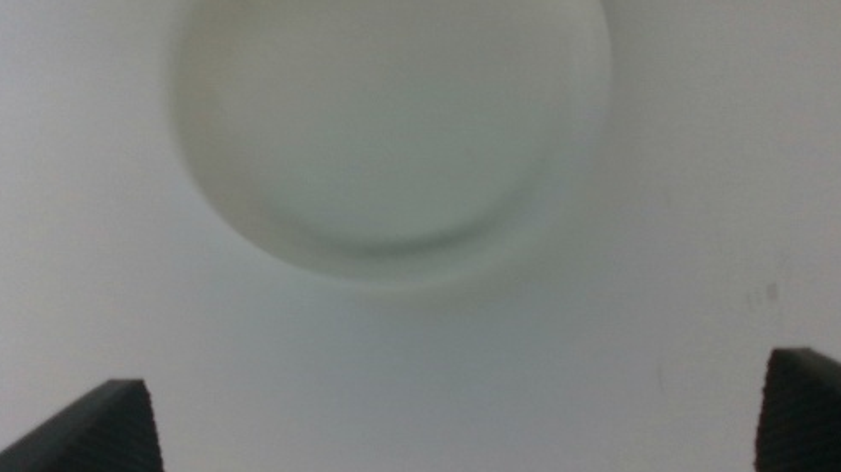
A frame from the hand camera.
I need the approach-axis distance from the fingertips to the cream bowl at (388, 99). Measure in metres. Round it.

Close to 0.24m.

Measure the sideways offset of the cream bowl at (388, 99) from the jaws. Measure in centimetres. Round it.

2cm to the left, more or less.

